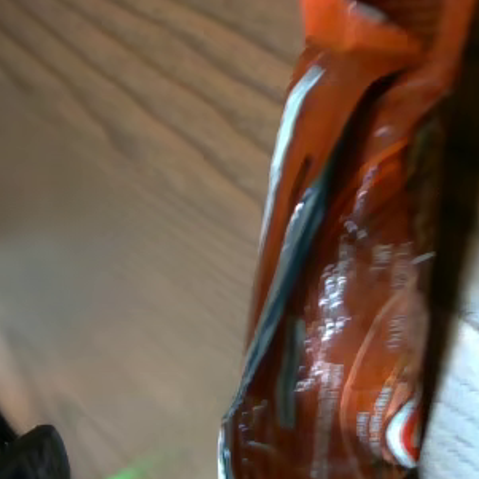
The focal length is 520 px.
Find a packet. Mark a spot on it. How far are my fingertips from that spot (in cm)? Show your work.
Where the fingertips would meet: pixel (299, 458), depth ≈ 9.5 cm
Packet: pixel (322, 428), depth ≈ 10.6 cm
Forward = object depth - fingertip depth = 10.6 - 9.5 = 1.1 cm
Right of the fingertips ≈ 0.5 cm
Down from the fingertips ≈ -0.2 cm
Straight-line distance = sqrt(forward^2 + right^2 + down^2) = sqrt(1.1^2 + 0.5^2 + (-0.2)^2) = 1.2 cm
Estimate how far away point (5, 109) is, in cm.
24.1
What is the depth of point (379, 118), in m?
0.079
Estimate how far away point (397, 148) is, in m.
0.080
